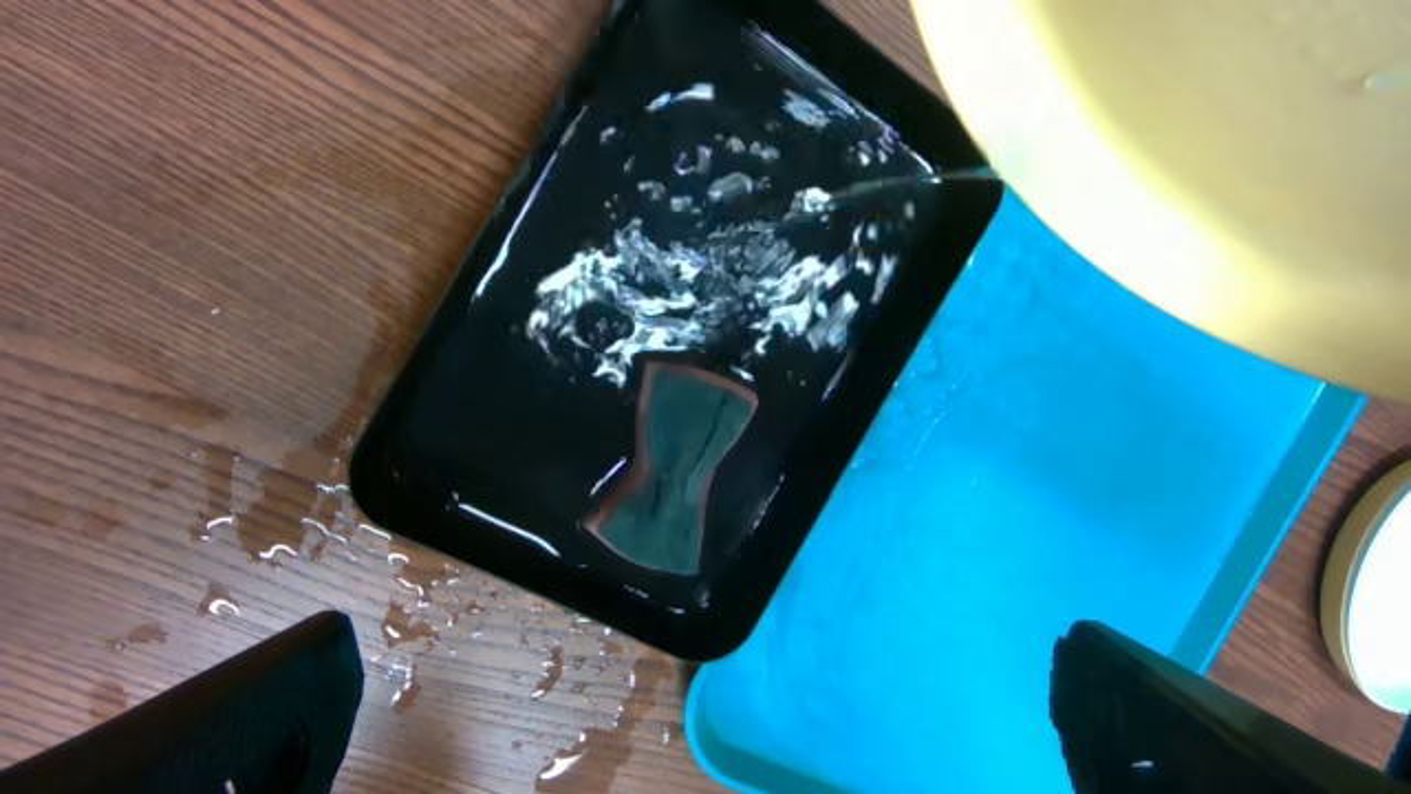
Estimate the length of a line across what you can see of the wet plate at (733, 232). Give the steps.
Physical size ≈ 18.9 cm
Edges: (500, 207), (868, 421)
Size in pixels = √((868 - 500)² + (421 - 207)²) = 426 px
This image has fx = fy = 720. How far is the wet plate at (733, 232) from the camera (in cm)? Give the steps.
Distance = focal length · physical size / size in pixels = 720 · 18.9 / 426 = 31.9 cm
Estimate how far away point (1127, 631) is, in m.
0.430
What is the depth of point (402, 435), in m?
0.306
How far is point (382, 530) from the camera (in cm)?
29.9
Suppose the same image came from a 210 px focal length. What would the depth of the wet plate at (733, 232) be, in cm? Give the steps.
Distance = focal length · physical size / size in pixels = 210 · 18.9 / 426 = 9.3 cm
